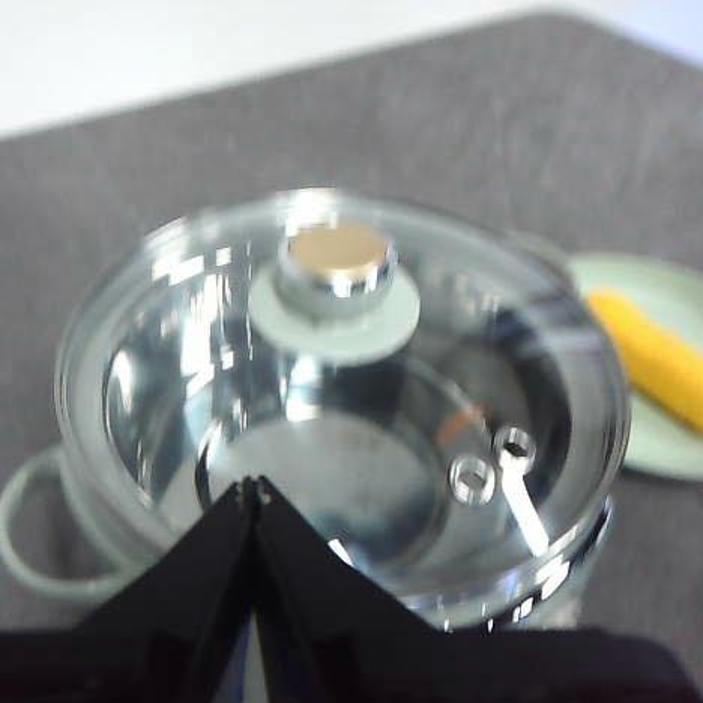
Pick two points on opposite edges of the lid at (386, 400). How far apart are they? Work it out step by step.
True size ≈ 23.7 cm
Edge pixels: (69, 326), (621, 455)
Size in pixels = √((621 − 69)² + (455 − 326)²) = 567 px
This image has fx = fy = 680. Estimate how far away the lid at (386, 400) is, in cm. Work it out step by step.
Distance = focal length × true size ÷ size in pixels = 680 × 23.7 ÷ 567 = 28.4 cm
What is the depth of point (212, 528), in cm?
10.7
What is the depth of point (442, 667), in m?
0.05
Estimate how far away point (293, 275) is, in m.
0.26
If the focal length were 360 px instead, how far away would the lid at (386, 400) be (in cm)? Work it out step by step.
Distance = focal length × true size ÷ size in pixels = 360 × 23.7 ÷ 567 = 15.0 cm
